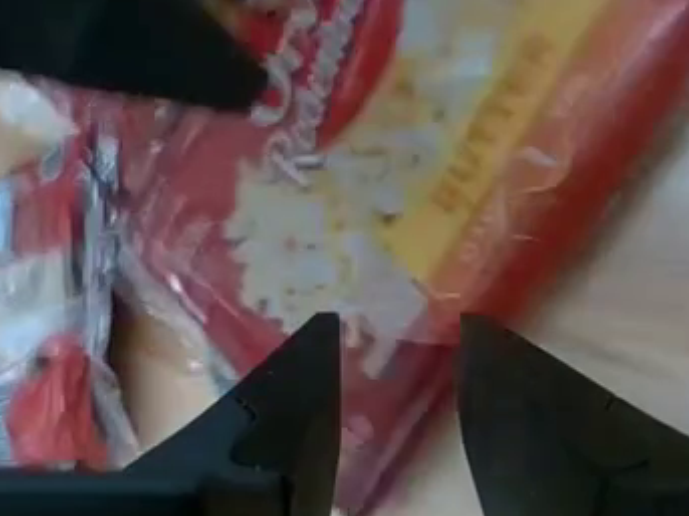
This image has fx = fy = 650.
Say whether the surface at (45, 191) sits closer to the lens than the surface at (436, 59) does. (yes/no)
no
If I'm looking through this camera, how far away is the surface at (209, 217) in millimetres? Leave out the unit.
170
In this image, is the surface at (456, 27) over 230mm away from the camera? (yes/no)
no
